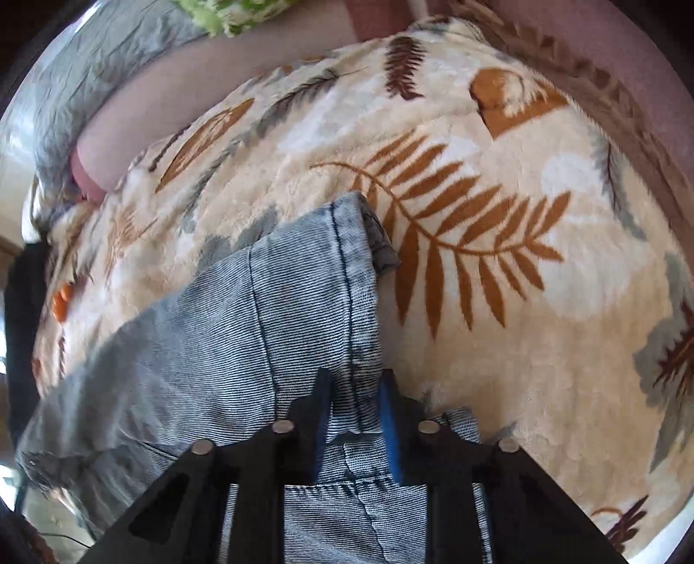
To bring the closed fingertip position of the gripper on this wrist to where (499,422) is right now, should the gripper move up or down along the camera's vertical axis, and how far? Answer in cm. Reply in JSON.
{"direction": "down", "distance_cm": 2.1}

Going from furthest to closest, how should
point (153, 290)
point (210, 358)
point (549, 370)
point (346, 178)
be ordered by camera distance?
point (153, 290)
point (346, 178)
point (210, 358)
point (549, 370)

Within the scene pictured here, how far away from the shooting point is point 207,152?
0.240 metres

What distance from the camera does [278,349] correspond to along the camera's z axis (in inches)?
4.97

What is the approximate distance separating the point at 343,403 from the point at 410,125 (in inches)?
7.91

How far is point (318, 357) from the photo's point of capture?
0.120 metres

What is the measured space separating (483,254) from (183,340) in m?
0.194

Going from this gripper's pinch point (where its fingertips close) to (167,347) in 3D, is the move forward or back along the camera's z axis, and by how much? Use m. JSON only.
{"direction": "forward", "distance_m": 0.026}

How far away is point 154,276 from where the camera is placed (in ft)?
0.635

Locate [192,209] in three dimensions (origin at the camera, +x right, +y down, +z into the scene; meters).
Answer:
(-0.152, -0.092, 0.210)

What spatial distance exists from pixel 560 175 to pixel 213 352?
0.264 m

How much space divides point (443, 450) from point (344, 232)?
10.0 cm

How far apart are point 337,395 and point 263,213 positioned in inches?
5.45

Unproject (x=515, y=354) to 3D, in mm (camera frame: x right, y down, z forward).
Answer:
(83, 24, 115)

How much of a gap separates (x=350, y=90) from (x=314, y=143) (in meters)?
0.089

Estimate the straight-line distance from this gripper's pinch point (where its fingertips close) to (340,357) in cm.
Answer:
1.9

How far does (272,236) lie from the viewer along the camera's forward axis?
13.8cm

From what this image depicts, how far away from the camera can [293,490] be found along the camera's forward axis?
11.4 cm

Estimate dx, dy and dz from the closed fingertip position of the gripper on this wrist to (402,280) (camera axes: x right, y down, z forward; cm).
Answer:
(2.7, -5.0, 1.3)

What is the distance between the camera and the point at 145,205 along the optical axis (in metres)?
0.245

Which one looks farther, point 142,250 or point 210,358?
point 142,250

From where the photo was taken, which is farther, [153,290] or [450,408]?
[153,290]

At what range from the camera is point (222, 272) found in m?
0.146

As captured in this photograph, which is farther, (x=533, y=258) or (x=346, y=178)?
(x=346, y=178)

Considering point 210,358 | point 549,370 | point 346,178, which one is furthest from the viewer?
point 346,178

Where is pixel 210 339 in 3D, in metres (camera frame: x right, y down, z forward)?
(-0.084, 0.020, 0.143)

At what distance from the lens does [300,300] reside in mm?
125
